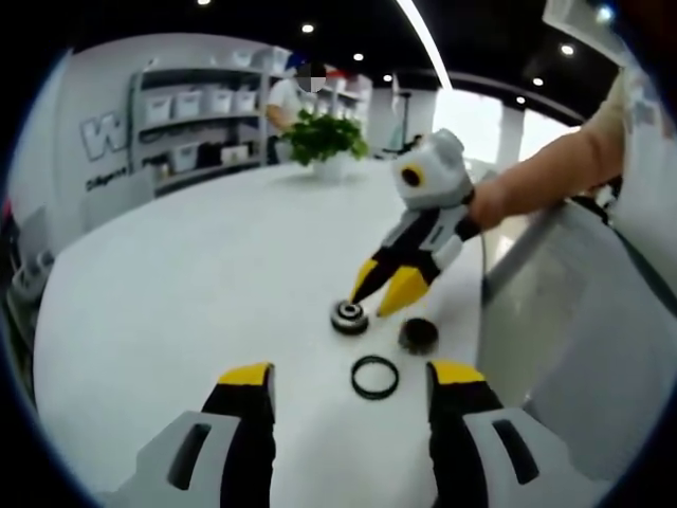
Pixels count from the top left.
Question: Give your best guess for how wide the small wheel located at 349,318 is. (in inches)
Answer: 1.5 inches

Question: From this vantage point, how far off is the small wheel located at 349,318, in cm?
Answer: 23.2 centimetres

